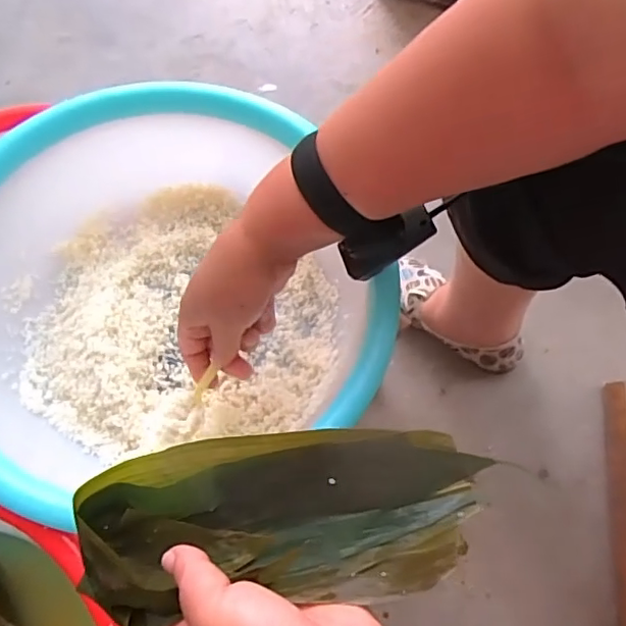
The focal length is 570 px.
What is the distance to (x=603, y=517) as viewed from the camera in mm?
697

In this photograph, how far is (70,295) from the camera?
527 mm

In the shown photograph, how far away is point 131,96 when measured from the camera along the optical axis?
0.48 metres

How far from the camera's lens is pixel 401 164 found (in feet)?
1.07

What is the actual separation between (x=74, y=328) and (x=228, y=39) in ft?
2.14

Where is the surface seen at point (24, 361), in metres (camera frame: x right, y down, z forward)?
(-0.254, 0.043, 0.490)

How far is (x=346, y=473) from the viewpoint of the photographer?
0.980 ft

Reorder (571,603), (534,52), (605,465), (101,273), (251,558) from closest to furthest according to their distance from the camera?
1. (534,52)
2. (251,558)
3. (101,273)
4. (571,603)
5. (605,465)

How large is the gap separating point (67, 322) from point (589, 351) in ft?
2.14

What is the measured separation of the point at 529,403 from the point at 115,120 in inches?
23.93

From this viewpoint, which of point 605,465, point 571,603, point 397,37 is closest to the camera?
point 571,603

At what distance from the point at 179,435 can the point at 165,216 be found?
0.785 feet

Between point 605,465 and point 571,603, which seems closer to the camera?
point 571,603

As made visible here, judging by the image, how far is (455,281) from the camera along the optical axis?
0.67 metres

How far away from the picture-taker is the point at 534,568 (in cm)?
68.0

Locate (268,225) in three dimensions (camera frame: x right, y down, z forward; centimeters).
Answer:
(-2.9, -5.6, 36.7)

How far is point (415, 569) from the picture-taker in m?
0.26

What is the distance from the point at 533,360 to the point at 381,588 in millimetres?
583

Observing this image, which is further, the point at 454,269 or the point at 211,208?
the point at 454,269

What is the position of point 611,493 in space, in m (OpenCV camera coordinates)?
(0.360, 0.219, 0.697)

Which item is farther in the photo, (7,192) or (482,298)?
(482,298)

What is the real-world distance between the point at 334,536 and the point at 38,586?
0.28 meters

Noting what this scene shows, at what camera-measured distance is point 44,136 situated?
0.47m
